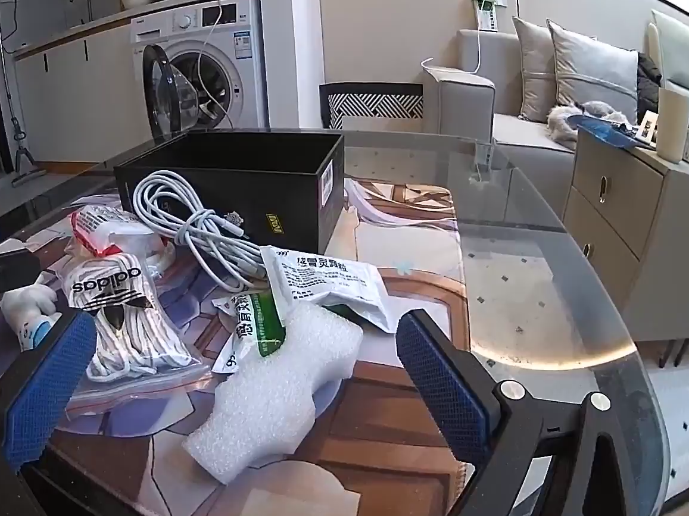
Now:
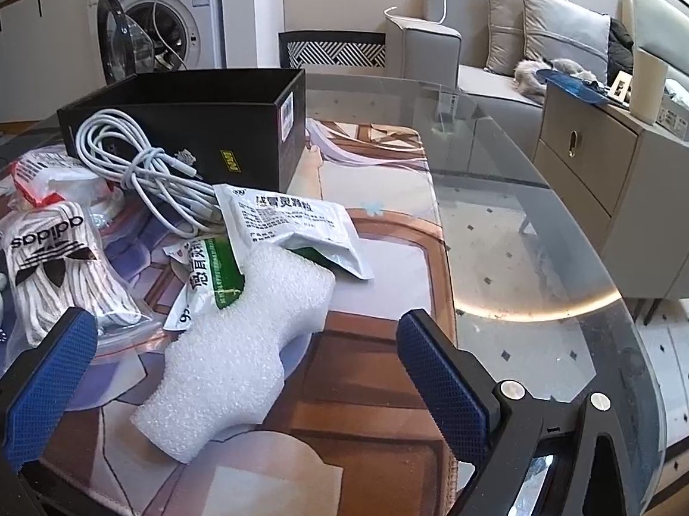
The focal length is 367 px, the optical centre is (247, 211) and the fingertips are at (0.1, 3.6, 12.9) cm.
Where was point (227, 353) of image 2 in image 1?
[268, 393]
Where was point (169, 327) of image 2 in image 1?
[217, 370]
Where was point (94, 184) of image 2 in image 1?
[150, 239]
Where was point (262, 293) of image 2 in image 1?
[300, 344]
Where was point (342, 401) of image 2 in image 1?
[364, 438]
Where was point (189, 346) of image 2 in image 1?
[235, 386]
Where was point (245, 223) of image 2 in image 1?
[287, 282]
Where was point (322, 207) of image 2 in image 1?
[356, 267]
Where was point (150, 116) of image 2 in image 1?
[202, 179]
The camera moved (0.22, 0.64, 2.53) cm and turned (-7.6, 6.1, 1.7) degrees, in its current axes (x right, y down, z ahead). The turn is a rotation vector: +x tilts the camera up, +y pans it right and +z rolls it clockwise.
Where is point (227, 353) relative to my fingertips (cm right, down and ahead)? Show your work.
In image 1: (268, 393)
Lens distortion: too large to triangulate
Depth ≈ 11.9 cm
Right of the camera ≈ -0.7 cm
Down from the camera ≈ 4.9 cm
Offset = (right, down, depth) − fingertips = (-0.7, 4.9, 11.9) − (0.1, 3.6, 12.9) = (-0.8, 1.3, -1.0) cm
Between the fingers? yes
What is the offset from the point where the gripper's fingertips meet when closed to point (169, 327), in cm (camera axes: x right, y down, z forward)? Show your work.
In image 1: (217, 370)
Lens distortion: too large to triangulate
Depth ≈ 15.8 cm
Right of the camera ≈ -3.5 cm
Down from the camera ≈ 5.3 cm
Offset = (right, down, depth) − fingertips = (-3.5, 5.3, 15.8) − (0.1, 3.6, 12.9) = (-3.6, 1.7, 2.9) cm
Between the fingers? no
